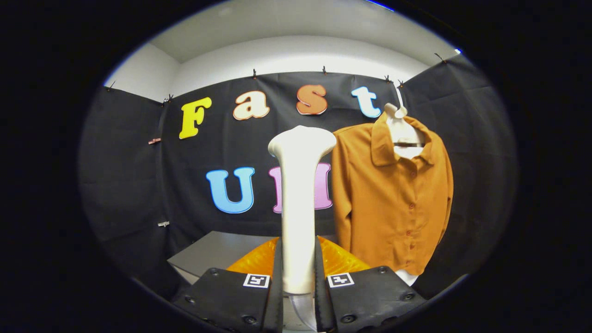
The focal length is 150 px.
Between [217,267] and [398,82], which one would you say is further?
[398,82]

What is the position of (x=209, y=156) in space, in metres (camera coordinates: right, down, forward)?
(-0.573, -0.118, 0.848)

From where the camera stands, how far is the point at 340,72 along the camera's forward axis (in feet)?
2.952

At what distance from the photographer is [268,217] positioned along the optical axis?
88.1cm

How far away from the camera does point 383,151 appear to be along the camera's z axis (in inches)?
13.01

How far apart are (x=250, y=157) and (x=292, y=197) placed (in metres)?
0.798

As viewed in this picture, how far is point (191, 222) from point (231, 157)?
2.160 feet

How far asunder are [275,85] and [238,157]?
612 mm

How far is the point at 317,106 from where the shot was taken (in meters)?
0.881

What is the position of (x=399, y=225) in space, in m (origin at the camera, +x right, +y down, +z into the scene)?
(0.282, 0.172, 0.334)

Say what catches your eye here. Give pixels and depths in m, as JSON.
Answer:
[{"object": "upright steamer", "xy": [299, 194], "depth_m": 0.134}, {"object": "shirt", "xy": [393, 203], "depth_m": 0.337}]

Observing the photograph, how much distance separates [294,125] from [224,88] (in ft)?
2.092

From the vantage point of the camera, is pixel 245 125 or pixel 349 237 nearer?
pixel 349 237

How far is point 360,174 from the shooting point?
348mm

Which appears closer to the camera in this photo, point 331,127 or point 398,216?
point 398,216

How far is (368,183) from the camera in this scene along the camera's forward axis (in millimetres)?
344

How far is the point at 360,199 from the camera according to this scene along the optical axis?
34.3 centimetres

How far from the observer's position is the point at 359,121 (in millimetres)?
897
